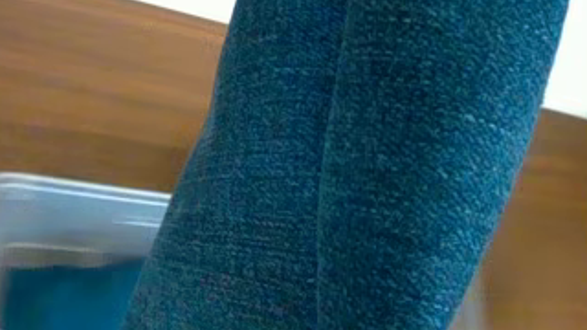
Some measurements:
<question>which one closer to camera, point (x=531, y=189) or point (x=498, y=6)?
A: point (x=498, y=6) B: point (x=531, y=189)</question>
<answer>A: point (x=498, y=6)</answer>
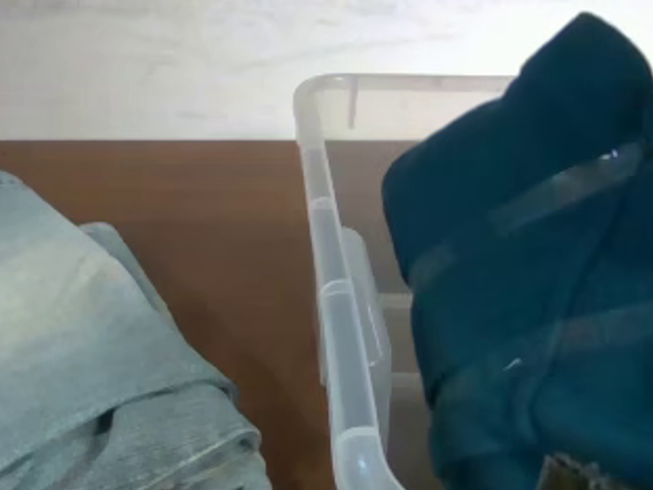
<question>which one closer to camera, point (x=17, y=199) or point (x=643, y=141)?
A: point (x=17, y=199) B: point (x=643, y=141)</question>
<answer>B: point (x=643, y=141)</answer>
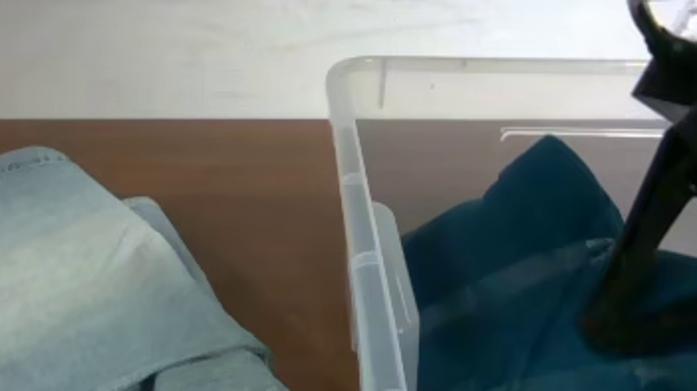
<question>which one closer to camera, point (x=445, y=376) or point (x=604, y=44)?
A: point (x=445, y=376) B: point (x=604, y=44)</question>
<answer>A: point (x=445, y=376)</answer>
